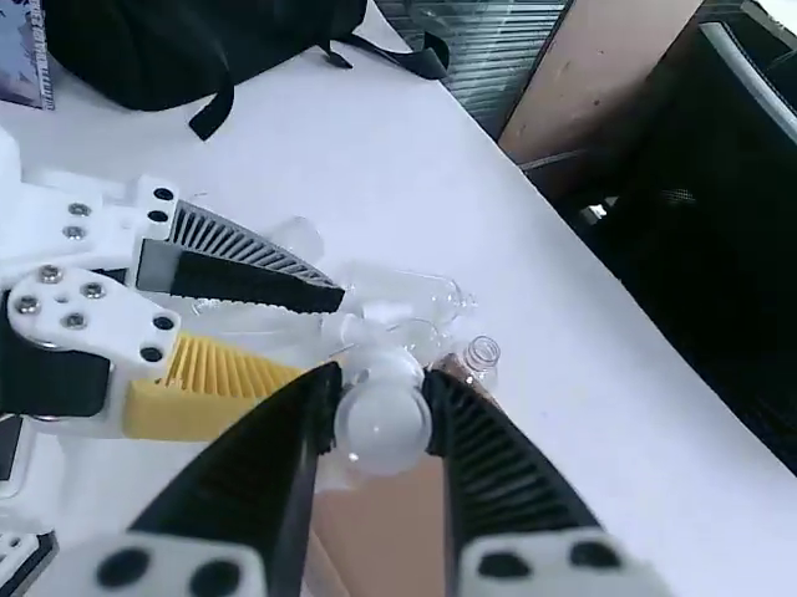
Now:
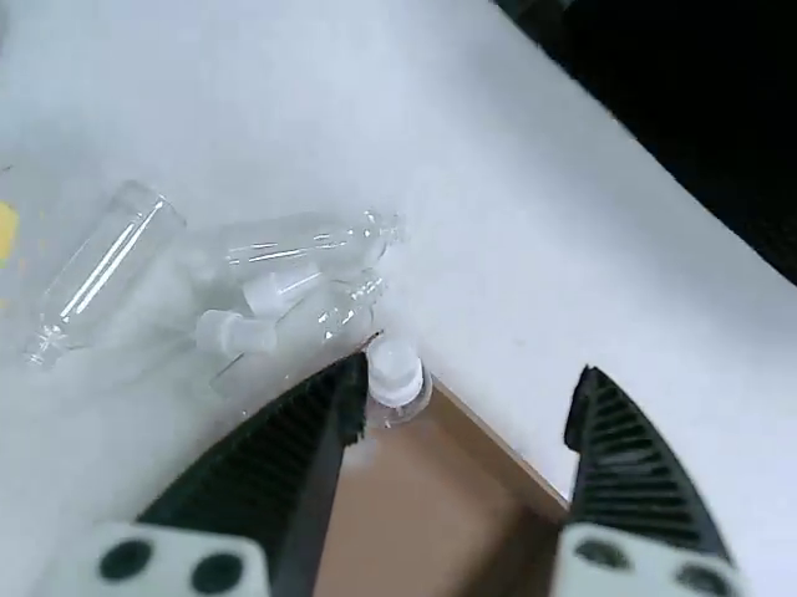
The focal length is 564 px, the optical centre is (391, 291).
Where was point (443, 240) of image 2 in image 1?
[505, 322]
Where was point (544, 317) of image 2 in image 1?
[571, 398]
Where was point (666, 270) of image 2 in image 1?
[665, 397]
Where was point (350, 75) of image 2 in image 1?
[459, 201]
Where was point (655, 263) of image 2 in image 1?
[657, 389]
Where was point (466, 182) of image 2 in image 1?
[527, 290]
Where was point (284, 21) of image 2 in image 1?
[422, 157]
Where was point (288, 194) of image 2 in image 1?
[402, 257]
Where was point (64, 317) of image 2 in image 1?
hidden
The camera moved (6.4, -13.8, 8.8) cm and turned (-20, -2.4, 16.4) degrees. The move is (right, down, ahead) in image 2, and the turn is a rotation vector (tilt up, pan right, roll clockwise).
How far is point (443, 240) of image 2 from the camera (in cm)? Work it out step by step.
Match in image 1: (505, 322)
Lens distortion: small
Corrected for the turn = (505, 322) rotated by (20, 2.4, -16.4) degrees = (512, 82)
Parallax in y = 82 - 240 = -158 px
Pixels from centre = 82 - 291 = -209 px
Depth = (focal length · move down - pixels from centre · move ahead) / parallax = (564 · (-13.8) - (-209) · 8.8) / (-158) = (-7783.2 - (-1839.2)) / (-158) = -5944 / (-158) = 37.6 cm
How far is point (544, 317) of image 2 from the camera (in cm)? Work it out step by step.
Match in image 1: (571, 398)
Lens distortion: small
Corrected for the turn = (571, 398) rotated by (20, 2.4, -16.4) degrees = (594, 141)
Parallax in y = 141 - 317 = -176 px
Pixels from centre = 141 - 291 = -150 px
Depth = (focal length · move down - pixels from centre · move ahead) / parallax = (564 · (-13.8) - (-150) · 8.8) / (-176) = (-7783.2 - (-1320)) / (-176) = -6463.2 / (-176) = 36.7 cm
